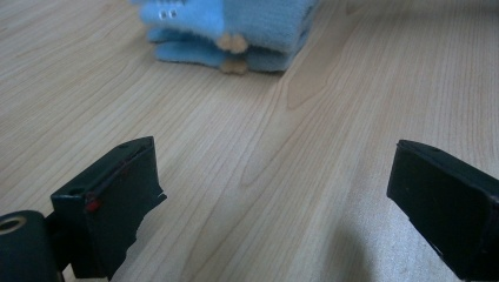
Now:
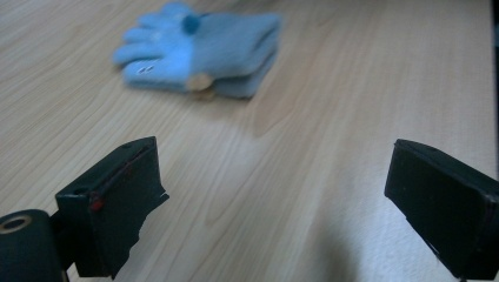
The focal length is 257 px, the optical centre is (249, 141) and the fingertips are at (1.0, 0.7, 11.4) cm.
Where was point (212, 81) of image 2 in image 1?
[247, 47]
